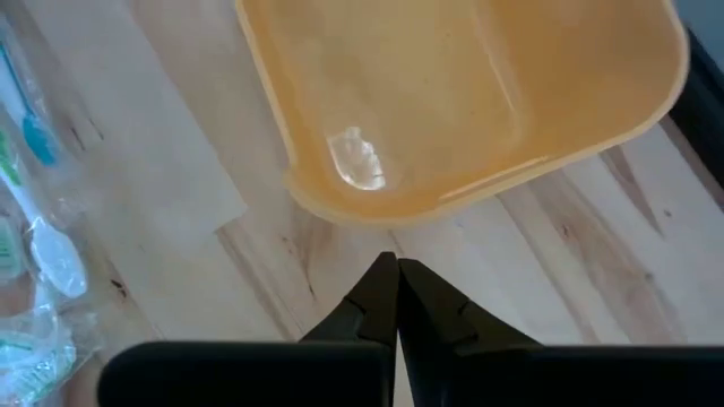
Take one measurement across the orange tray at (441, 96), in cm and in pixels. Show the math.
Actual span ≈ 17.8 cm
Opposite edges: (274, 112), (665, 112)
Span in pixels = 665 - 274 = 391 px
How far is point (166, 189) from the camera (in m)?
0.18
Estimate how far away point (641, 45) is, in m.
0.16
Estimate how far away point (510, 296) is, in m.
0.19
